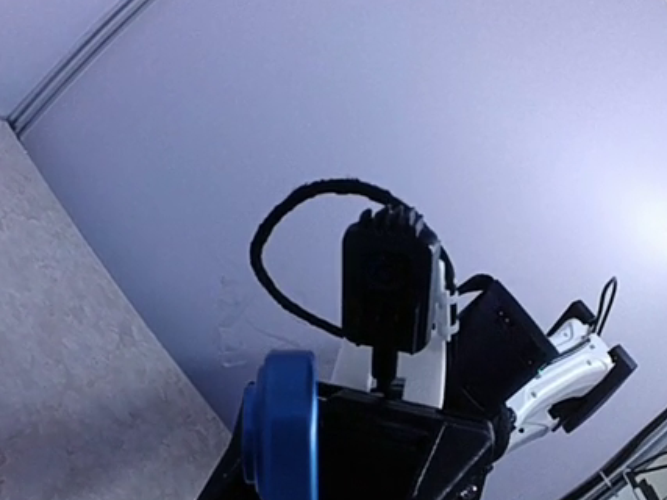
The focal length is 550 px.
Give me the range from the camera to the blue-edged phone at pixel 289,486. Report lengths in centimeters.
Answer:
Around 6.8 centimeters.
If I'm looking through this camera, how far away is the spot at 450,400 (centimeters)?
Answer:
Around 28.3 centimeters.
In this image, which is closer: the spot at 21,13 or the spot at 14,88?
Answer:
The spot at 21,13.
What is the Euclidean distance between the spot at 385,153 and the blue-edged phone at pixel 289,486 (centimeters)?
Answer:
Around 71.1 centimeters.
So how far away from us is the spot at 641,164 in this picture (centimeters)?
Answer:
Around 71.0 centimeters.
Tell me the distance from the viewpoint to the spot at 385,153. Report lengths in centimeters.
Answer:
Around 75.6 centimeters.
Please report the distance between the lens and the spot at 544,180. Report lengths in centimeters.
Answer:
Around 72.7 centimeters.
